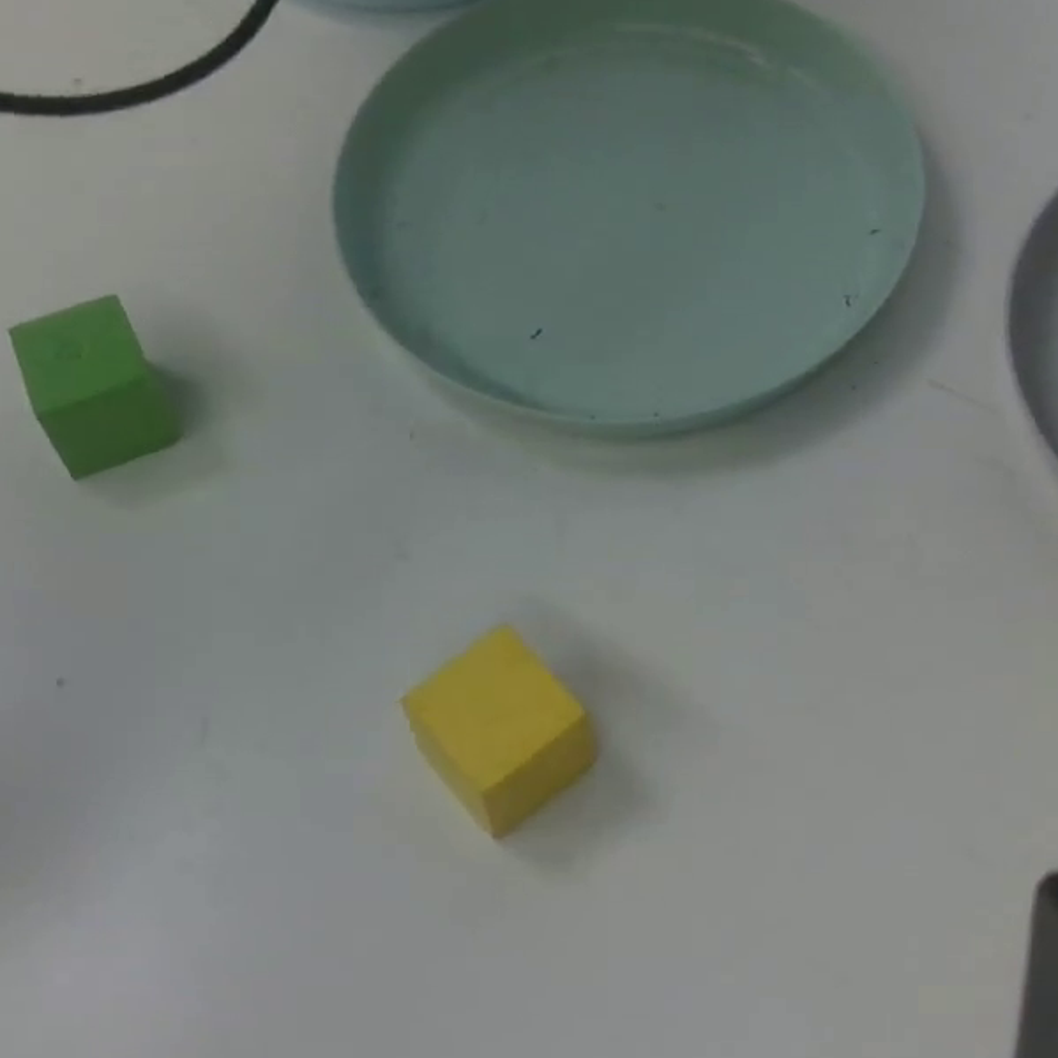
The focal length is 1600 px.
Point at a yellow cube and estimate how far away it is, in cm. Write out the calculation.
Position in the image: (502, 723)
Opposite edges: (448, 662), (553, 795)
Span in pixels = sqrt((553 - 448)^2 + (795 - 662)^2) = 169 px
Actual span ≈ 4.5 cm
Distance = focal length * actual span / span in pixels = 1600 * 4.5 / 169 = 42.6 cm
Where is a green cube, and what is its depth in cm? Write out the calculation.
Position in the image: (92, 387)
Opposite edges: (55, 313), (128, 460)
Span in pixels = sqrt((128 - 55)^2 + (460 - 313)^2) = 164 px
Actual span ≈ 4.9 cm
Distance = focal length * actual span / span in pixels = 1600 * 4.9 / 164 = 47.8 cm
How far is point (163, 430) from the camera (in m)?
0.493
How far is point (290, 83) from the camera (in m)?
0.572
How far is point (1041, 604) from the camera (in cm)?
44.7
